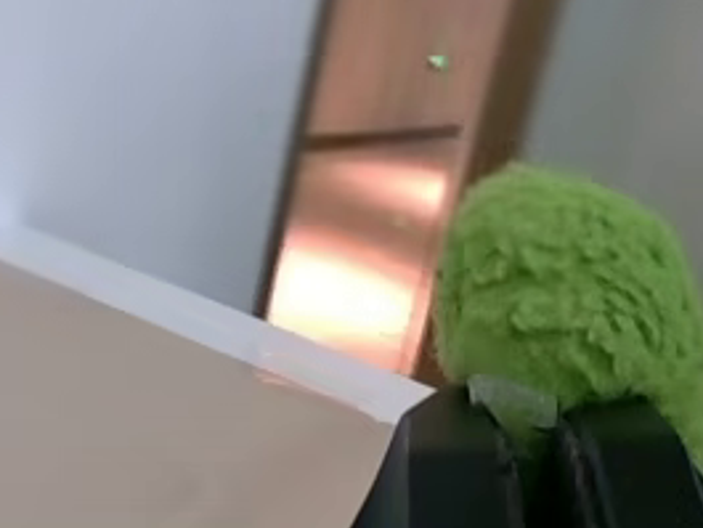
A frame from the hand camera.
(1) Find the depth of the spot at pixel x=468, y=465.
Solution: 73 millimetres
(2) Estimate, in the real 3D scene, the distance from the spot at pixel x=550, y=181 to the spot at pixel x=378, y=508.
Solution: 35 millimetres
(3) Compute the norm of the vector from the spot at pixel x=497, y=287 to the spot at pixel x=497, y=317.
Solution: 3 millimetres
